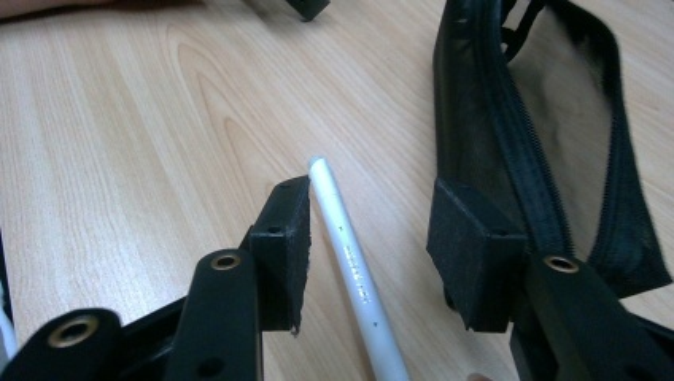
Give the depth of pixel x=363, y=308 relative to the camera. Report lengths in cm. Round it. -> about 15 centimeters
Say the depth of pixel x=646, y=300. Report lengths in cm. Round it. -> about 18 centimeters
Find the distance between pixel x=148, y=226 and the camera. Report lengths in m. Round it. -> about 0.18 meters
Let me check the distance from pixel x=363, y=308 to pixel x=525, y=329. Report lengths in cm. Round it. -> about 9 centimeters
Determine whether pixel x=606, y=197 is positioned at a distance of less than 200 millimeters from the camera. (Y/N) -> Y
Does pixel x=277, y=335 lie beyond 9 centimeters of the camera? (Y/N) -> Y
